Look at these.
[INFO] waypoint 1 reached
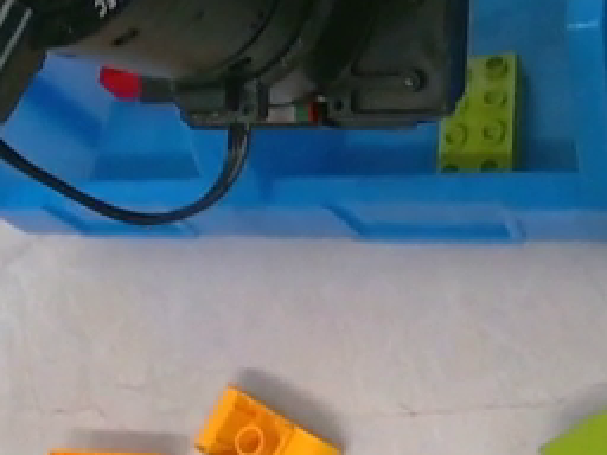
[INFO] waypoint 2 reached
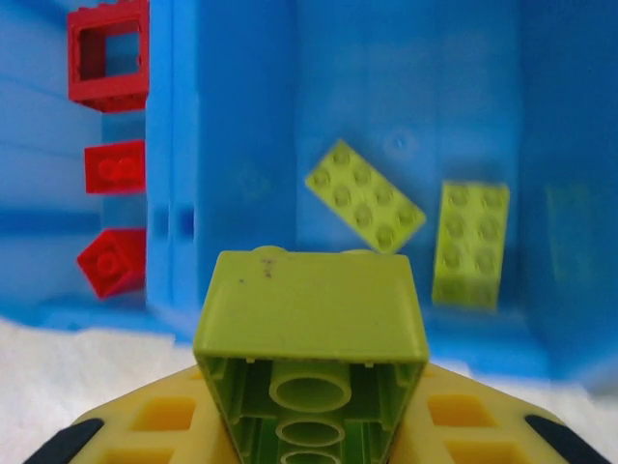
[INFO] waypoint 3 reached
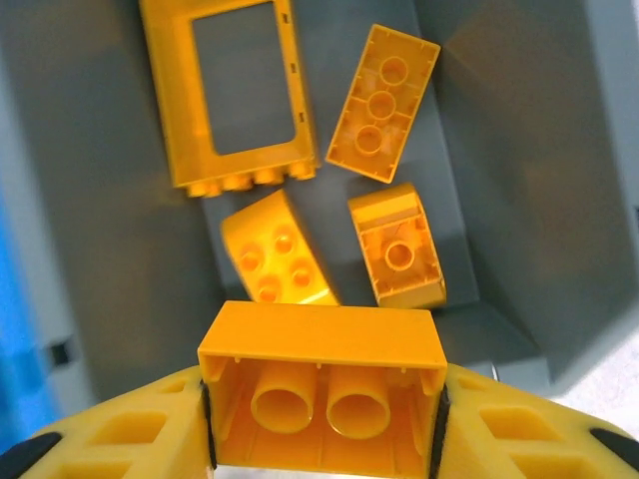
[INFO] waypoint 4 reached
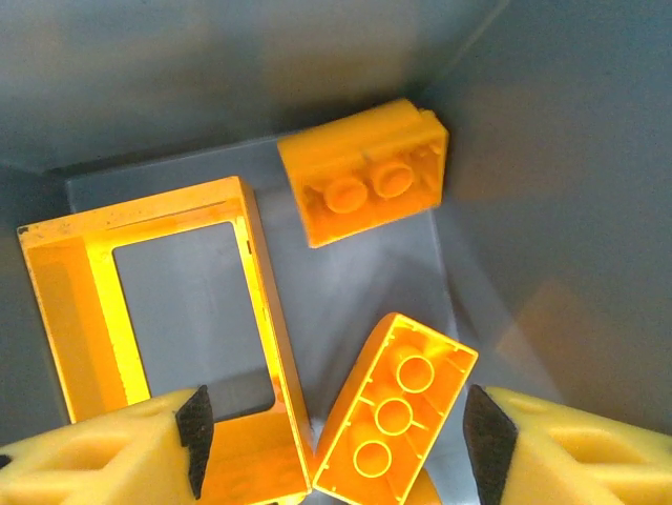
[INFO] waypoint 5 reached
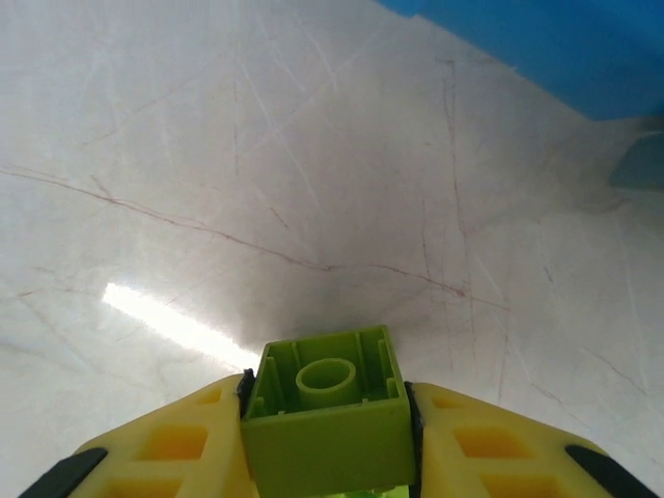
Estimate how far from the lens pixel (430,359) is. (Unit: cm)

Roughly 11.4 centimetres

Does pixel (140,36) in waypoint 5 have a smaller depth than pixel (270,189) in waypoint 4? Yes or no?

Yes

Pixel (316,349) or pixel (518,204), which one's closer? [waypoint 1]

Pixel (518,204)

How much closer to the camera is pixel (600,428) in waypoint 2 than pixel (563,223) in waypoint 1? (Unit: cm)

13.5 centimetres

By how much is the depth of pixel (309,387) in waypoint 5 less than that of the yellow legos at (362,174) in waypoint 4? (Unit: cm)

3.3 centimetres

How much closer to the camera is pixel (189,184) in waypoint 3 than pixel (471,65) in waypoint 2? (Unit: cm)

3.2 centimetres

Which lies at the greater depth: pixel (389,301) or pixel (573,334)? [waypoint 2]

Pixel (573,334)

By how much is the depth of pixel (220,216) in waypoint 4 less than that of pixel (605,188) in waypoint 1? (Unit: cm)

16.9 centimetres

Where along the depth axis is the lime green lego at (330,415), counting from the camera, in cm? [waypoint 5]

Roughly 7.7 centimetres

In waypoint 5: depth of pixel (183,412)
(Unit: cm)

Roughly 7.5 centimetres

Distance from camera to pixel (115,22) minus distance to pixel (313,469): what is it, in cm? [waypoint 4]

Roughly -6.6 centimetres

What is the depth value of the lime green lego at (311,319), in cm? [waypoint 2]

Roughly 5.8 centimetres

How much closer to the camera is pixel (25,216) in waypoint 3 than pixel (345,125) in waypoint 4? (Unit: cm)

3.6 centimetres

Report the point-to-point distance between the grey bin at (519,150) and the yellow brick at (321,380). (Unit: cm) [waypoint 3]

Roughly 9.9 centimetres

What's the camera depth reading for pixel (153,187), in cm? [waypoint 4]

Roughly 14.8 centimetres

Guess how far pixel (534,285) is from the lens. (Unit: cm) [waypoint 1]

Roughly 37.7 centimetres

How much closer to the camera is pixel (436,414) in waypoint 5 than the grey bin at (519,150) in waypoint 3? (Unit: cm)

5.5 centimetres

